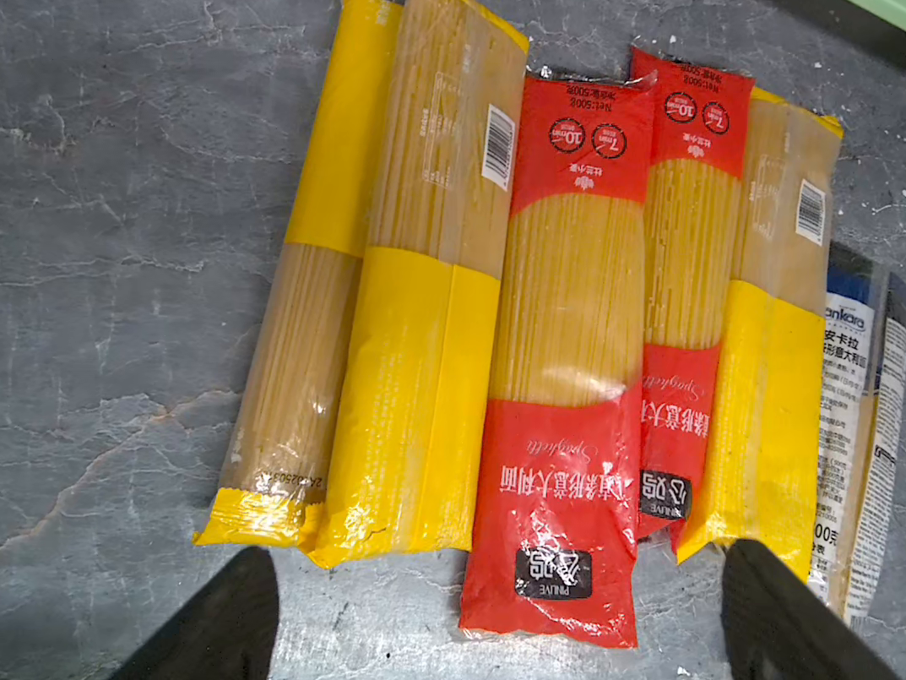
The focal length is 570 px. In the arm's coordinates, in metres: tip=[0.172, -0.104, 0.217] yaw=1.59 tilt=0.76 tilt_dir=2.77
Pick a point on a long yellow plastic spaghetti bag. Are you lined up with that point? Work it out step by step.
Long yellow plastic spaghetti bag: at (398, 503)
Where the gripper would land, going straight down: (376, 479)
Offset right in the picture: about 0.011 m
Offset up in the picture: about -0.010 m
Picture right, in the arm's axes = (cos(yaw), sin(yaw)) = (cos(1.59), sin(1.59)) = (-0.019, 1.000)
Picture up, in the arm's axes = (-sin(yaw), cos(yaw)) = (-1.000, -0.019)
Move = offset right * picture right + offset up * picture up = 0.011 * (-0.019, 1.000) + (-0.010) * (-1.000, -0.019) = (0.010, 0.011) m
Goal = tip + move = (0.172, -0.104) + (0.010, 0.011) = (0.182, -0.093) m
Length of the move = sqrt(0.010^2 + 0.011^2) = 0.015 m
Lined up (within 0.02 m)? 0.015 < 0.02, so yes
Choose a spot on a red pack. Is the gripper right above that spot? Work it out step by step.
Red pack: at (556, 492)
Where the gripper would land, going straight down: (376, 479)
Offset right in the picture: about 0.089 m
Offset up in the picture: about -0.011 m
Picture right, in the arm's axes = (cos(yaw), sin(yaw)) = (cos(1.59), sin(1.59)) = (-0.019, 1.000)
Picture up, in the arm's axes = (-sin(yaw), cos(yaw)) = (-1.000, -0.019)
Move = offset right * picture right + offset up * picture up = 0.089 * (-0.019, 1.000) + (-0.011) * (-1.000, -0.019) = (0.009, 0.089) m
Goal = tip + move = (0.172, -0.104) + (0.009, 0.089) = (0.181, -0.015) m
Length of the move = sqrt(0.009^2 + 0.089^2) = 0.089 m
Lined up (within 0.02 m)? 0.089 >= 0.02, so no
